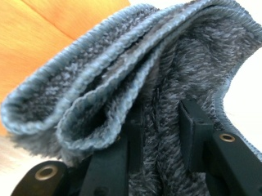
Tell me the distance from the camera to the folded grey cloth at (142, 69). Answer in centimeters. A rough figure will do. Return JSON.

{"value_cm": 7}

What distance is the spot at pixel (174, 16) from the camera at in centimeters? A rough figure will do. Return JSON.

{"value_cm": 8}

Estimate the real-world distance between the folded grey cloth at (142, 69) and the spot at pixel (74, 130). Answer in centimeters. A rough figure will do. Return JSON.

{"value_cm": 3}

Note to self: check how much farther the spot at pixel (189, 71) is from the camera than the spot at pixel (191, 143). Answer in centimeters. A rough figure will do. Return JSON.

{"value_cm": 3}

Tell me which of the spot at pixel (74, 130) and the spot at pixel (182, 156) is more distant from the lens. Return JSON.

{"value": "spot at pixel (182, 156)"}

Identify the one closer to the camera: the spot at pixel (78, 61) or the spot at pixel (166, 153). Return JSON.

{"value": "spot at pixel (78, 61)"}

